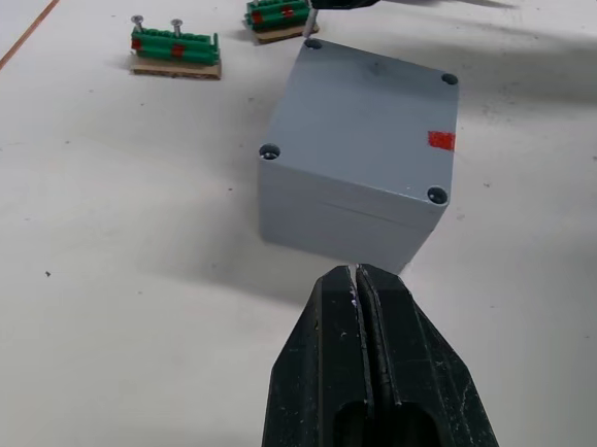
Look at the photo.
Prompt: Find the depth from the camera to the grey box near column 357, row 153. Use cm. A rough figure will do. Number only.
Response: 15

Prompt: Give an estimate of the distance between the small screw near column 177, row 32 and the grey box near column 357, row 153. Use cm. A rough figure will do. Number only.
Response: 15

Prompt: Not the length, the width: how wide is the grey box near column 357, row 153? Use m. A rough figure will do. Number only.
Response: 0.07

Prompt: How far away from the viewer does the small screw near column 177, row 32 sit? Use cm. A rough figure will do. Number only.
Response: 23

